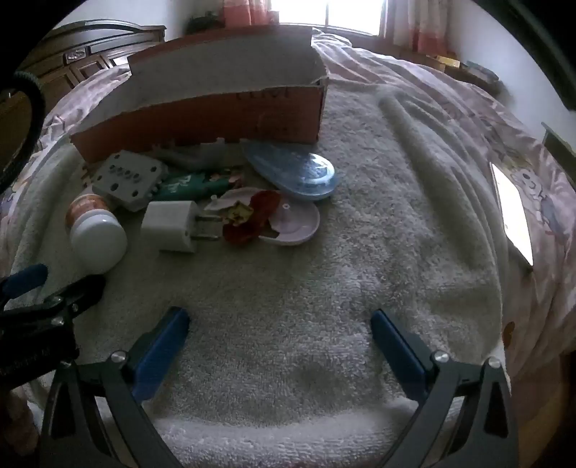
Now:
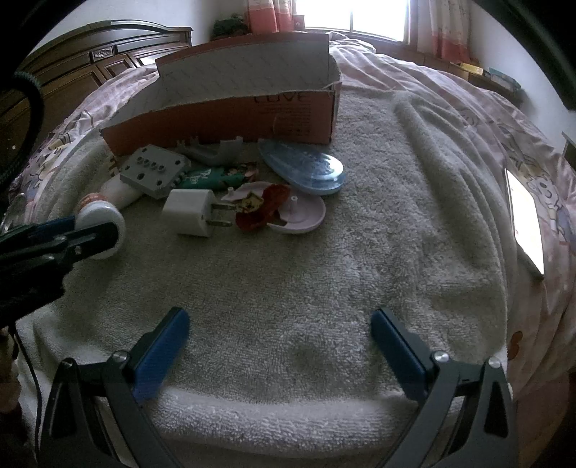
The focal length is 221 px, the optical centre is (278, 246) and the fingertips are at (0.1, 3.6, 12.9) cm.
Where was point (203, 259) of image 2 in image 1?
[190, 278]
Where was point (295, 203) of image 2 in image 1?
[288, 212]
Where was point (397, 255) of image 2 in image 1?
[396, 261]
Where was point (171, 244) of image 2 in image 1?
[153, 263]
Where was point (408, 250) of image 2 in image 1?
[407, 256]
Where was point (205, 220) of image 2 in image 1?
[189, 236]
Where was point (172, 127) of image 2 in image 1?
[147, 129]
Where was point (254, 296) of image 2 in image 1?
[250, 316]
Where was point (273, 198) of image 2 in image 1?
[262, 207]
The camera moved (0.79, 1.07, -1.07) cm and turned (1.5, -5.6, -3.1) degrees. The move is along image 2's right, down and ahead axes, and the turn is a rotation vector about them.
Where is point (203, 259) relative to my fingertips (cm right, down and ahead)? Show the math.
In image 1: (190, 278)
Lens distortion: too large to triangulate
Estimated depth ≈ 13.1 cm
Right of the camera ≈ -4.7 cm
Down from the camera ≈ 0.8 cm
Offset = (right, down, depth) - fingertips = (-4.7, 0.8, 13.1) - (0.1, 3.6, 12.9) = (-4.8, -2.8, 0.2) cm
Between the fingers? no
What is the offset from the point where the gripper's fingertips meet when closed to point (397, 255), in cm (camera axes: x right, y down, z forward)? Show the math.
In image 1: (396, 261)
Lens distortion: large, but it mostly cancels out here
Without the rotation = (396, 261) rotated by (-1.5, 5.6, 3.1) degrees = (424, 275)
Shift in x = 424 - 397 = 27 px
Pixels from centre = 424 - 278 = 146 px
Depth = (focal length × move right - pixels from centre × move ahead) / shift = (221 × 0.79 - 146 × (-1.07)) / 27 = (174.59 - (-156.22)) / 27 = 330.81 / 27 = 12.3 cm
Right of the camera ≈ 7.4 cm
Down from the camera ≈ 0.5 cm
Offset = (right, down, depth) - fingertips = (7.4, 0.5, 12.3) - (0.1, 3.6, 12.9) = (7.3, -3.1, -0.6) cm
Between the fingers? no
